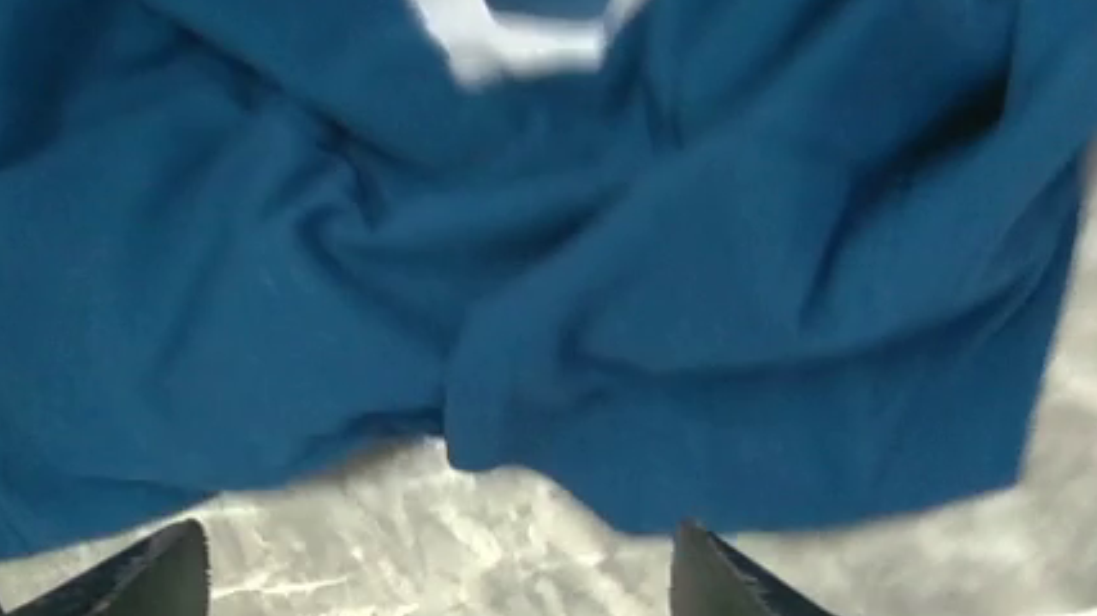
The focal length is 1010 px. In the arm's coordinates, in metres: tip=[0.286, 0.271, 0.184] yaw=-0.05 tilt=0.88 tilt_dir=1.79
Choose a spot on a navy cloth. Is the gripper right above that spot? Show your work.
Navy cloth: pixel (733, 275)
Spot straight below the gripper: (631, 462)
Offset right in the image ≈ 0.035 m
Offset up in the image ≈ 0.050 m
Image right, in the arm's axes = (cos(yaw), sin(yaw)) = (cos(-0.05), sin(-0.05)) = (0.999, -0.050)
Image up, in the arm's axes = (-sin(yaw), cos(yaw)) = (0.050, 0.999)
Move = offset right * image right + offset up * image up = 0.035 * (0.999, -0.050) + 0.050 * (0.050, 0.999) = (0.037, 0.048) m
New position = tip + move = (0.286, 0.271) + (0.037, 0.048) = (0.323, 0.319) m
Distance to move = sqrt(0.037^2 + 0.048^2) = 0.061 m
Lined up (within 0.02 m)? 0.061 >= 0.02, so no
